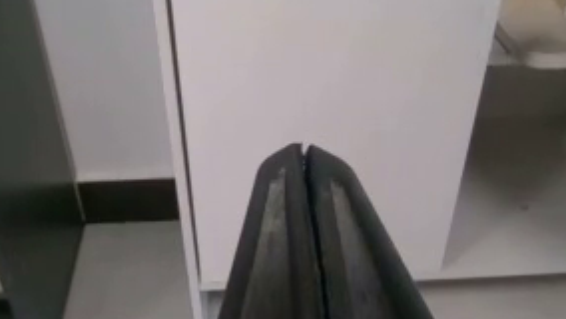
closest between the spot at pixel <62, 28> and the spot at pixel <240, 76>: the spot at pixel <240, 76>
